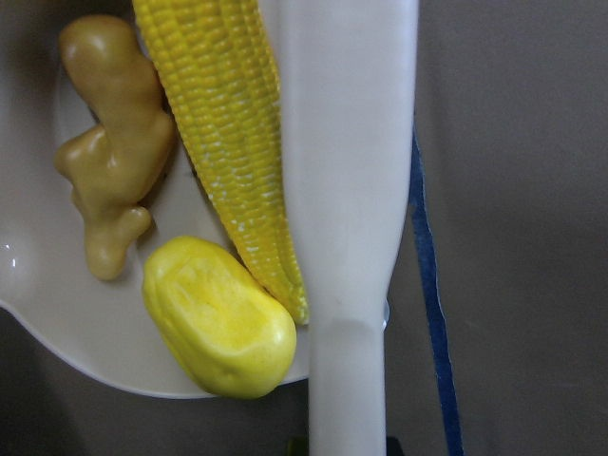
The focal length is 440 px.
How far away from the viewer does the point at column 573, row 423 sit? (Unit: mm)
272 mm or so.

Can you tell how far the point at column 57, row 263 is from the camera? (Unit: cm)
The point at column 57, row 263 sits about 24.1 cm away.

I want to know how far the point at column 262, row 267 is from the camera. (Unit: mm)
Roughly 206 mm.

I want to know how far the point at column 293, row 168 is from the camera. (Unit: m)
0.121 m, roughly.

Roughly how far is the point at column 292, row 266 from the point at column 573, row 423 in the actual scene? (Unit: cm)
Around 21.4 cm, point to point.

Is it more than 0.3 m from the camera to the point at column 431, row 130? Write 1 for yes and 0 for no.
0

